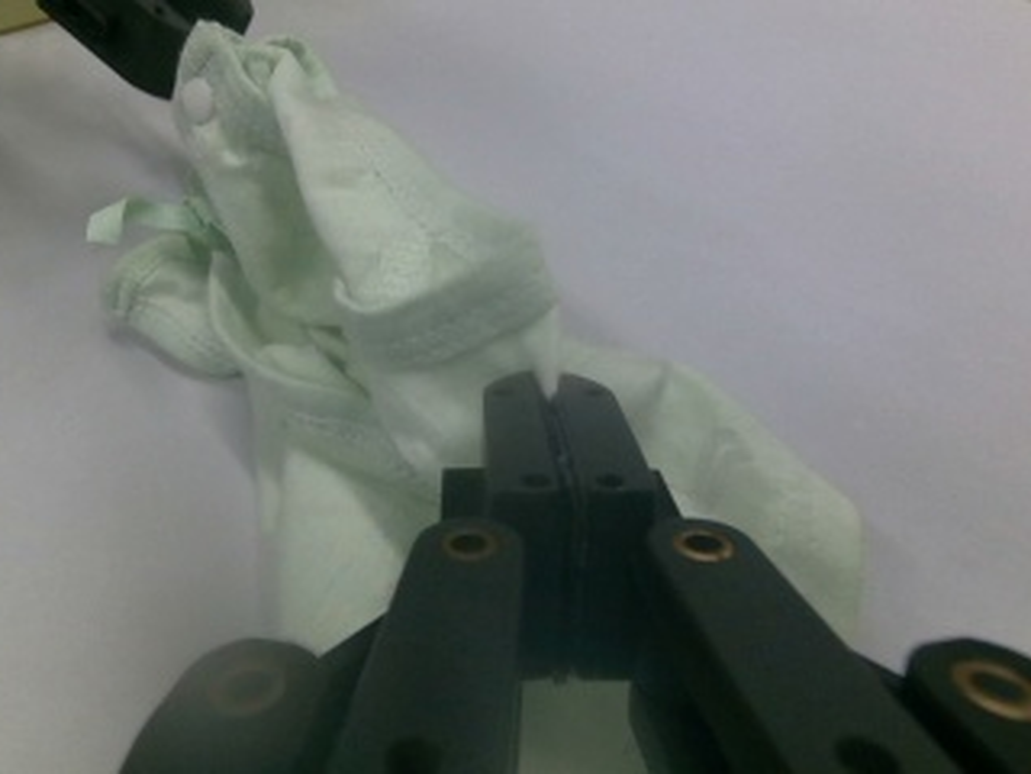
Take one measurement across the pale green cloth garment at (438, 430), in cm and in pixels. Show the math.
True size ≈ 7.9 cm
Endpoints: (277, 620), (555, 293)
Size in pixels = sqrt((555 - 277)^2 + (620 - 293)^2) = 429 px
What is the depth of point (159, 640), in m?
0.143
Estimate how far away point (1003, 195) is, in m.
0.221
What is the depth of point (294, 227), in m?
0.155
